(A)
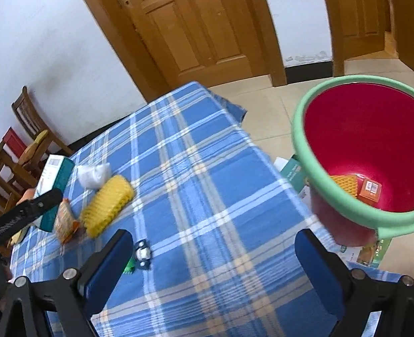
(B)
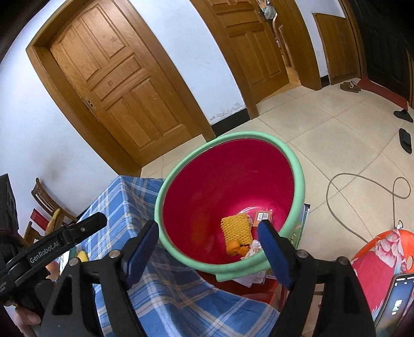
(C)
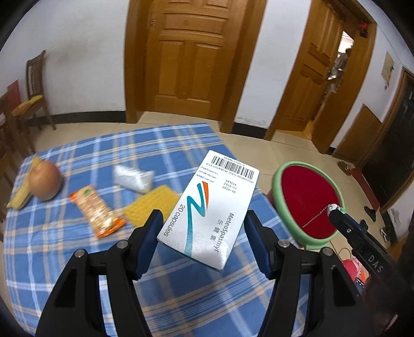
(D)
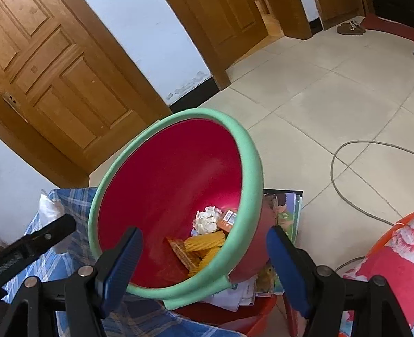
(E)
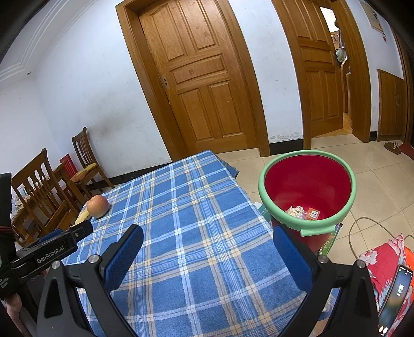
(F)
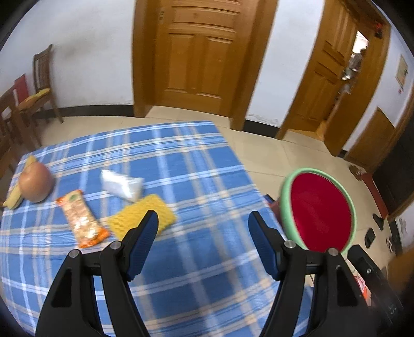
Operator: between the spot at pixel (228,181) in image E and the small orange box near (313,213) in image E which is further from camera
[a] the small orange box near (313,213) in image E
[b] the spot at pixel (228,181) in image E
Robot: a
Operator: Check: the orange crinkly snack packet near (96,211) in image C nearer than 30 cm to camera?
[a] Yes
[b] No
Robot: a
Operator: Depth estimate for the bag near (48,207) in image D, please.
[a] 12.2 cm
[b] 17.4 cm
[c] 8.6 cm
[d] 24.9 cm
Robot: b
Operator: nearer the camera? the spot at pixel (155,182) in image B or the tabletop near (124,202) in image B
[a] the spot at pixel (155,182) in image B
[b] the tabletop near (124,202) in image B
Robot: b
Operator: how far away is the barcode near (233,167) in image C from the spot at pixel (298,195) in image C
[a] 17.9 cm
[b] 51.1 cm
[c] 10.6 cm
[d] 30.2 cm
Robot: d
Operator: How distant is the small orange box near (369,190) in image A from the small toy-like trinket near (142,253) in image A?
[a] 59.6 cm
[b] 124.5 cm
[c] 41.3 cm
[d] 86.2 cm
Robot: c
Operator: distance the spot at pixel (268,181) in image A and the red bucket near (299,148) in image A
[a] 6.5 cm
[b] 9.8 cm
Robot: a
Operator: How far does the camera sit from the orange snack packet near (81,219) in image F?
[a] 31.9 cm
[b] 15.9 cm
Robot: b
